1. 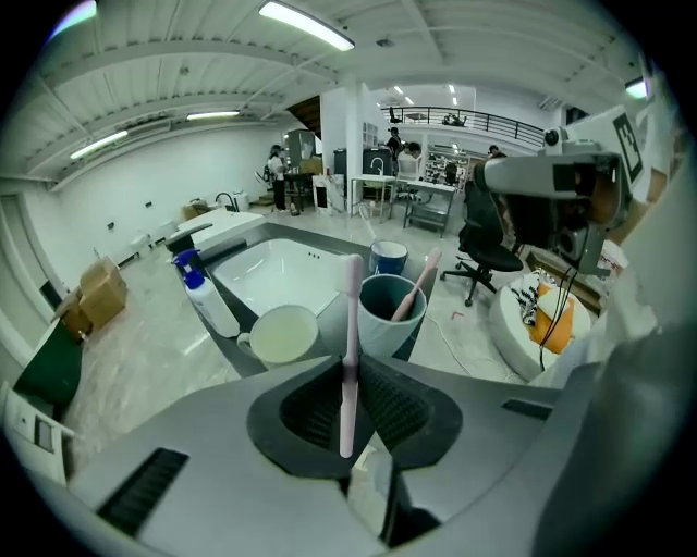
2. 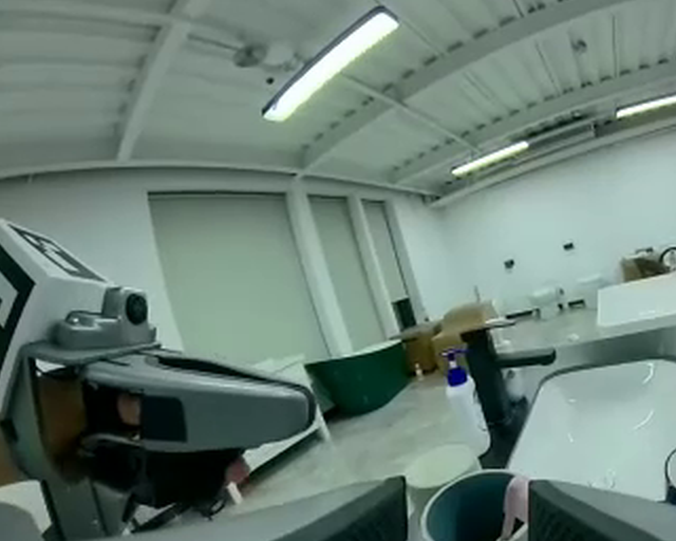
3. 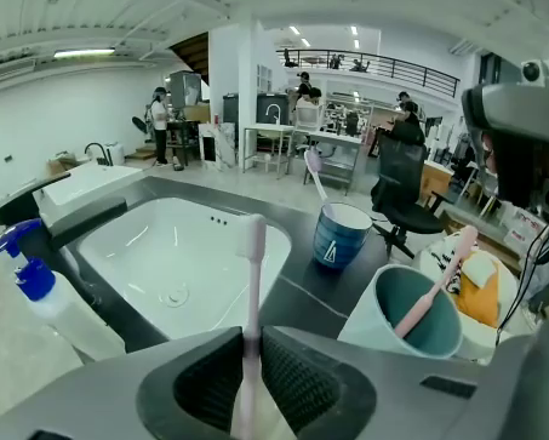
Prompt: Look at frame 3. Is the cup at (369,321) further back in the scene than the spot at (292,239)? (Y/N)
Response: N.

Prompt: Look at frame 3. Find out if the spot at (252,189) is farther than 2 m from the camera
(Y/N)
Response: Y.

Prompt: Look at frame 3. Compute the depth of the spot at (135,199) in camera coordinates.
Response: Around 0.47 m.

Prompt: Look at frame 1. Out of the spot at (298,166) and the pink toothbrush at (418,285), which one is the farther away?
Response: The spot at (298,166), it's more distant.

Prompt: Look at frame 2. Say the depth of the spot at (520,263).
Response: Around 4.95 m.

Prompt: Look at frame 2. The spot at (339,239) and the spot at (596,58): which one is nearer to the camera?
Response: The spot at (596,58) is nearer.

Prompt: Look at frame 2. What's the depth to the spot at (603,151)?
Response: 3.83 m or so.

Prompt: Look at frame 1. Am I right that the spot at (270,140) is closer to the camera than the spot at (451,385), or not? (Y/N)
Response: N.

